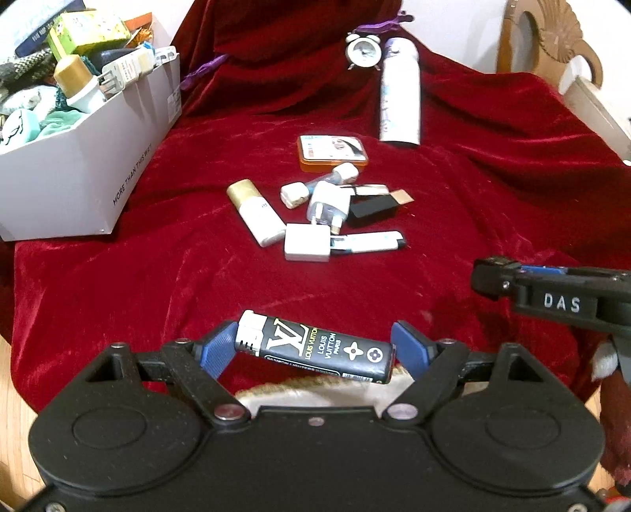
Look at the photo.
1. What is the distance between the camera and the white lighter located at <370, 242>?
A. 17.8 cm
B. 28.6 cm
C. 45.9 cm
B.
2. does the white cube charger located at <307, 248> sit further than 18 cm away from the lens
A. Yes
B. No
A.
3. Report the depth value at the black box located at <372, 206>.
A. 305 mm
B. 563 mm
A.
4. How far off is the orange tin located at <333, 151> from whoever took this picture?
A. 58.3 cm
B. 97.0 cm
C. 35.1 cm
C.
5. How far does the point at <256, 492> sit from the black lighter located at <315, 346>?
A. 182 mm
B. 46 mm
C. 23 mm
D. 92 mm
D.
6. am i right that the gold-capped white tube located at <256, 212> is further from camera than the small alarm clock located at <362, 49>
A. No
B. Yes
A.
